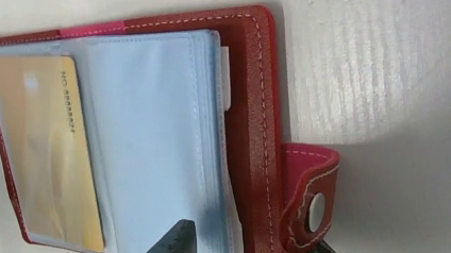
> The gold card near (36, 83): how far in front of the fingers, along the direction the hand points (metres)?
Roughly 0.069 m.
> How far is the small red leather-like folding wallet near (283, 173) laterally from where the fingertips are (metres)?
Right by 0.013 m.
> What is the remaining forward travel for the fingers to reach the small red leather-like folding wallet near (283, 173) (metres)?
Roughly 0.008 m.
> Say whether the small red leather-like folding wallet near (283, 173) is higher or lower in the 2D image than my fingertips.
Higher.
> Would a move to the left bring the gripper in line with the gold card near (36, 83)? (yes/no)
Yes.
